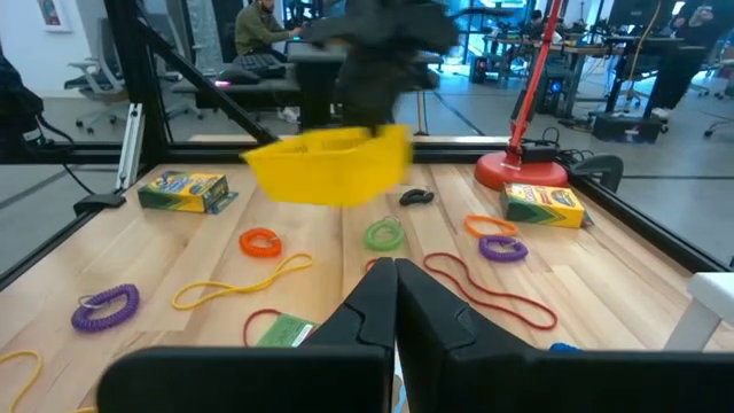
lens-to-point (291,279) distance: 386 mm
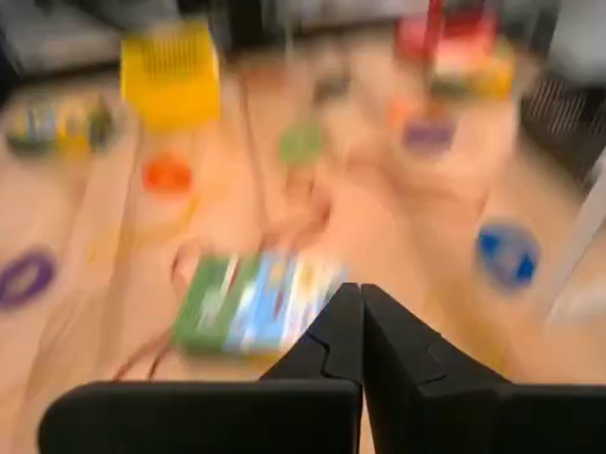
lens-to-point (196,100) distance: 506 mm
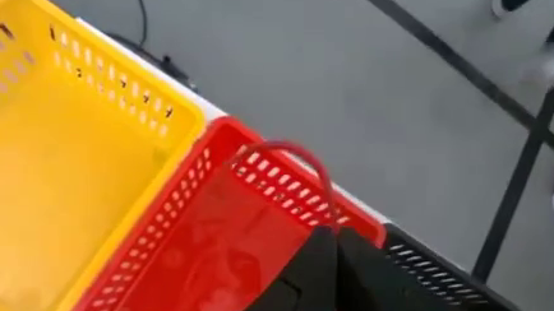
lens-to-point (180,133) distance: 236 mm
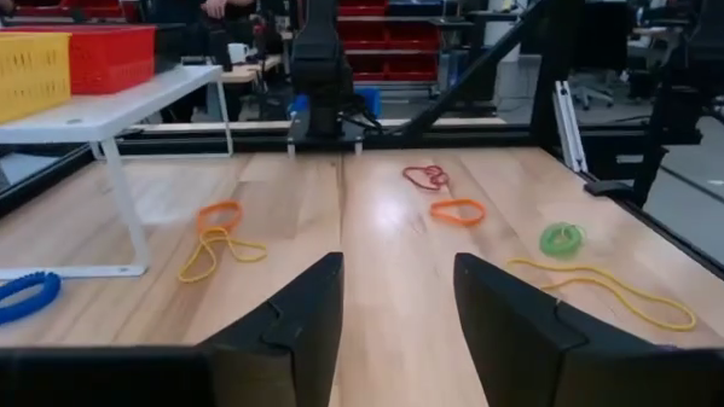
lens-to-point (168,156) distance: 619 mm
